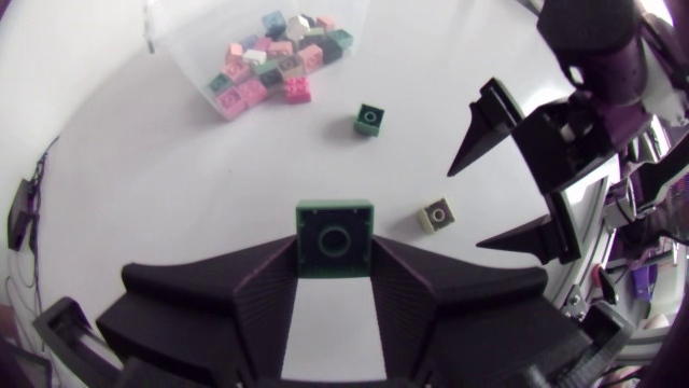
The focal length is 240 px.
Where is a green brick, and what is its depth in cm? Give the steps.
Location: (334, 221)
Opposite edges: (297, 238), (370, 238)
Size in the image = 370 − 297 = 73 px
Real size ≈ 3.2 cm
Distance = focal length × real size ÷ size in the image = 240 × 3.2 ÷ 73 = 10.5 cm
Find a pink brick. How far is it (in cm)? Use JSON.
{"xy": [297, 87], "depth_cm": 30.8}
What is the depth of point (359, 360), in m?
0.208
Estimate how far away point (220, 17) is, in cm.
16.3
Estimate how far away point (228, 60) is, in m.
0.226
